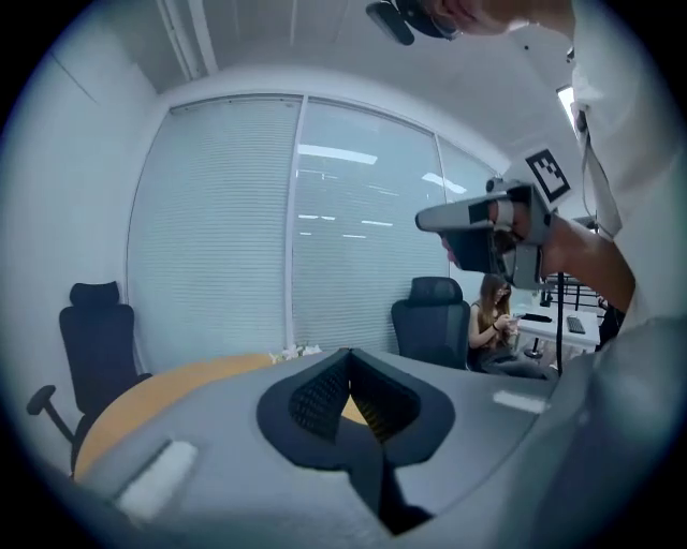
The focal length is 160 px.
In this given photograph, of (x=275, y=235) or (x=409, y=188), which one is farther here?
(x=409, y=188)

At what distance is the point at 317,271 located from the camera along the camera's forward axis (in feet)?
2.790

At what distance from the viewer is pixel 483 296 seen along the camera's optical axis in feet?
3.362

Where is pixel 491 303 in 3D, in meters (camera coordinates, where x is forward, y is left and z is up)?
(0.970, -1.078, -0.246)

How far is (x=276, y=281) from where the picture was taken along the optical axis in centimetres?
79.4

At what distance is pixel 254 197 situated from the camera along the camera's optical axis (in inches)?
29.61

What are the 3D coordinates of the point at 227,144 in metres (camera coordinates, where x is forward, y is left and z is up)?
(0.680, 0.719, 0.762)

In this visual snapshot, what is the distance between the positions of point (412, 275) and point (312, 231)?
681 millimetres

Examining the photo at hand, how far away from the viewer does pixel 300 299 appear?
827 millimetres

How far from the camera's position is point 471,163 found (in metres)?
1.226

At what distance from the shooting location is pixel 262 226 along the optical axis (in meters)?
0.770

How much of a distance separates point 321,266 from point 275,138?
32.71 inches

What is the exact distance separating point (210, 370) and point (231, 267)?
19.84 inches

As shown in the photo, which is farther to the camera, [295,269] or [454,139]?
[454,139]

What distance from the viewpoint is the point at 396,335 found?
893 mm

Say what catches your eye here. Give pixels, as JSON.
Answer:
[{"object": "table", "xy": [161, 387]}, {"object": "seated person", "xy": [500, 321]}]

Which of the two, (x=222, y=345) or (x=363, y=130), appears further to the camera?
(x=363, y=130)

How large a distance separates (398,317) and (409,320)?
67 mm
